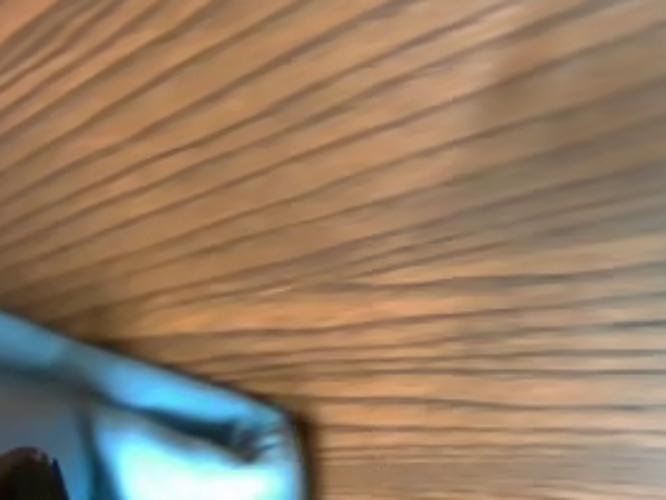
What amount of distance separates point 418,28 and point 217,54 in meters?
0.06

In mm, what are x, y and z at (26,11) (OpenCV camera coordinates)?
(-85, -67, 237)

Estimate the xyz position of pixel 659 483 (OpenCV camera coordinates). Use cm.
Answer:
(8.0, 5.7, 19.3)

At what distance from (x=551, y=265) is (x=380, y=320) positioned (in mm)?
52

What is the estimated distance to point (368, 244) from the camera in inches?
8.22

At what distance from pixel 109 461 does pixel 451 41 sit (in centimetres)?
16.6

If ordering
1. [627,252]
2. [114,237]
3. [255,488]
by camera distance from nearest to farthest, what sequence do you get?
[627,252] → [255,488] → [114,237]

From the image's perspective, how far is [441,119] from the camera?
7.19 inches

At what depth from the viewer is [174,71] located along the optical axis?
0.22 meters

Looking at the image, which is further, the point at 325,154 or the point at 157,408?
the point at 157,408

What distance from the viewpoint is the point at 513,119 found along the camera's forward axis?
0.568 ft

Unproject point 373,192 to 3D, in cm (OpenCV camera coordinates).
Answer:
(1.0, -1.4, 20.1)

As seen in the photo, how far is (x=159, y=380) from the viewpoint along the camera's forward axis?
0.876ft

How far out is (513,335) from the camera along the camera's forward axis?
0.20 metres

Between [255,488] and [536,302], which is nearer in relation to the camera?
[536,302]

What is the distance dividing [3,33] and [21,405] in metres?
0.11

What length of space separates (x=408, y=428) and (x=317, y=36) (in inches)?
4.30

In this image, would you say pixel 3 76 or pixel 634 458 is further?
pixel 3 76

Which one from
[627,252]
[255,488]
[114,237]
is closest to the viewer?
[627,252]

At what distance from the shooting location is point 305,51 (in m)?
0.19

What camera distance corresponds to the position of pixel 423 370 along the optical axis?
0.712 ft

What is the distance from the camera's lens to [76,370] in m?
0.28

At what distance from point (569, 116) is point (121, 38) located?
0.12m
